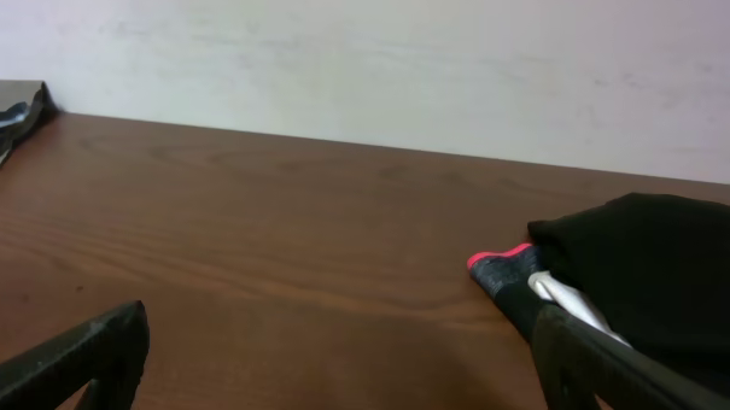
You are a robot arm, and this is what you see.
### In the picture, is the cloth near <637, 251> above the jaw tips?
Yes.

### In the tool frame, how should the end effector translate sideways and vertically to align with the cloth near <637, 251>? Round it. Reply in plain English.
It's 23 centimetres right and 10 centimetres down.

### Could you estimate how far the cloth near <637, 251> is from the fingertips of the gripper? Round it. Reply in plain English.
About 31 centimetres straight-line.

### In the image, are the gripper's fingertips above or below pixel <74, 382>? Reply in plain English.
The gripper's fingertips appear above pixel <74, 382> in the image.

